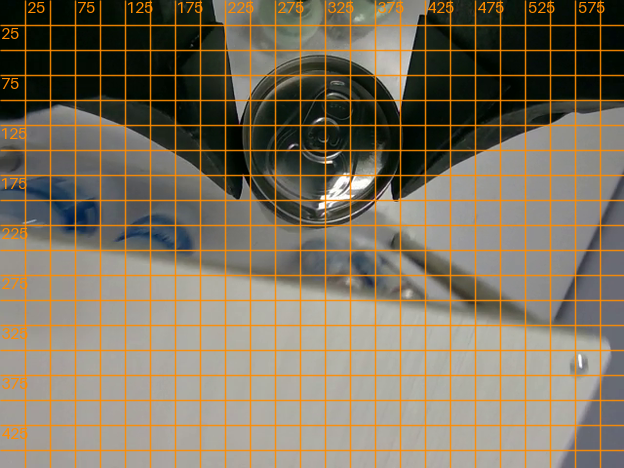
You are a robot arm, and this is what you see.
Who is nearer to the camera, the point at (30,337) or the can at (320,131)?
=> The can at (320,131) is closer to the camera.
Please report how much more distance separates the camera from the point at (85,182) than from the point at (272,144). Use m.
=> About 0.228 meters further away.
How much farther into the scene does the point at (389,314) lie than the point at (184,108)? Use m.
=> Estimated 0.138 meters.
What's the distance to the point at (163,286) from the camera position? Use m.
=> 0.181 meters.
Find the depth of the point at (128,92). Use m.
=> Depth: 0.046 meters.
